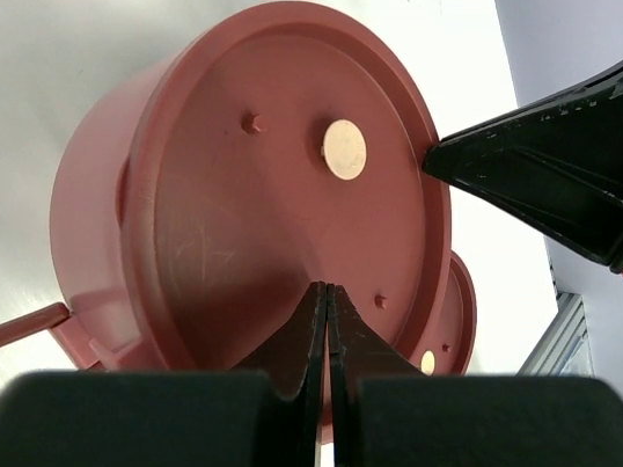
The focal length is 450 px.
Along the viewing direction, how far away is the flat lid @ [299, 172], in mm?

The range from the camera to the flat lid @ [299, 172] is 153 millimetres.

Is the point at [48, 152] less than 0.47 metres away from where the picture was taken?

Yep.

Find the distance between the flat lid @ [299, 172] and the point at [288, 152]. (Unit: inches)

The direct distance between the flat lid @ [299, 172] and the point at [288, 152] works out to 0.3 inches.

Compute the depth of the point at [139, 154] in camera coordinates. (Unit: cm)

The point at [139, 154] has a depth from the camera of 10.6 centimetres.

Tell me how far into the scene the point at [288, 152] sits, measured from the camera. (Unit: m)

From the lens, the point at [288, 152] is about 0.150 metres away.

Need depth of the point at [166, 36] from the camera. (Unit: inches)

The point at [166, 36] lies at roughly 11.2 inches from the camera.

